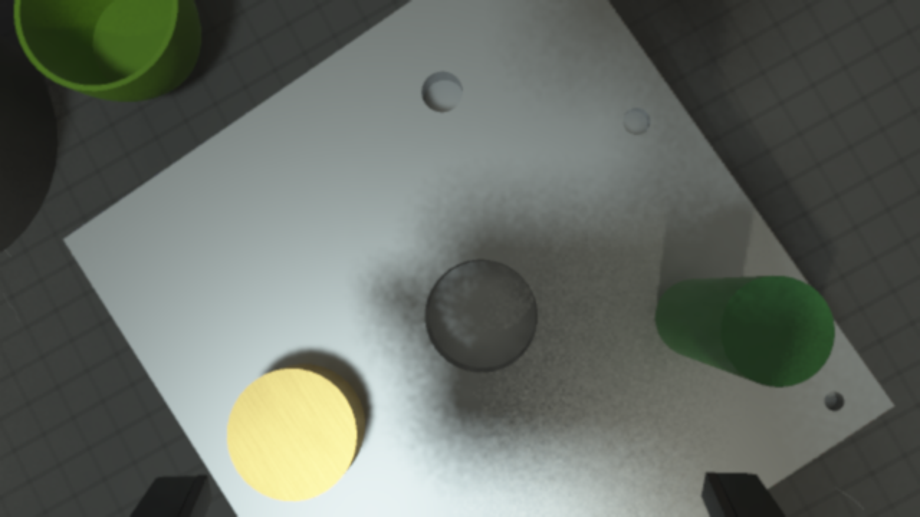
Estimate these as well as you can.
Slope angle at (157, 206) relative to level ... 0 deg
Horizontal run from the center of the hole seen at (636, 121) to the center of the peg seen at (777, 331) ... 5.6 cm
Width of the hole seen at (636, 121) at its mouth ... 0.8 cm
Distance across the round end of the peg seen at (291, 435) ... 3.4 cm
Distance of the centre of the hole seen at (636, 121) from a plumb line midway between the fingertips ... 8.9 cm
